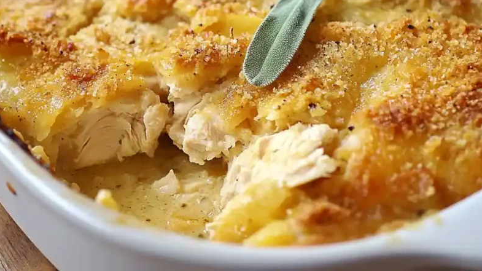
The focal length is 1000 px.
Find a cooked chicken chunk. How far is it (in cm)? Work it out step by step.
Position in the image: (271, 177)
Endpoints: (211, 232), (330, 128)
Span in pixels = sqrt((330 - 211)^2 + (232 - 128)^2) = 158 px
Real span ≈ 4.8 cm
Distance from the camera = focal length * real span / span in pixels = 1000 * 4.8 / 158 = 30.4 cm
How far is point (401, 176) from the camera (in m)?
0.30
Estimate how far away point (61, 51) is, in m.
0.35
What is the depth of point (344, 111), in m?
0.32
